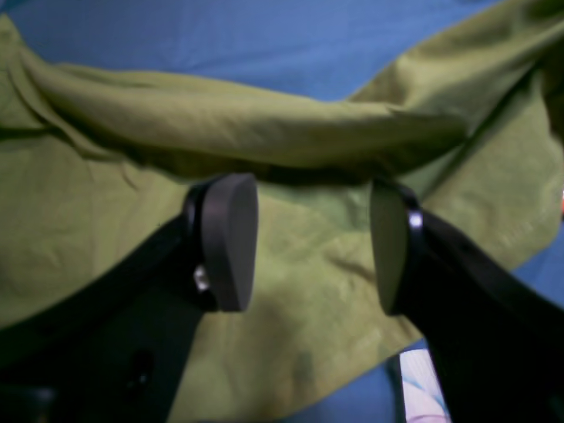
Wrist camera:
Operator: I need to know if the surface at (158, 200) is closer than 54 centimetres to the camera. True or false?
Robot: true
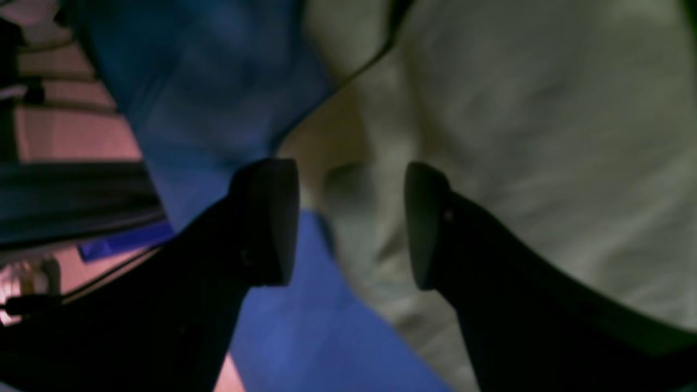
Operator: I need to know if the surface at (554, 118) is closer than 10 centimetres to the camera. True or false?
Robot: false
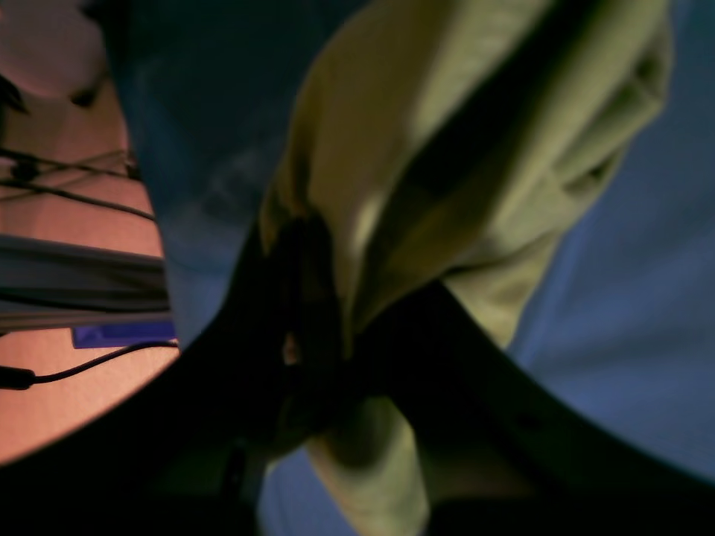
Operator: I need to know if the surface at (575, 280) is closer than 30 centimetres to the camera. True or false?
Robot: true
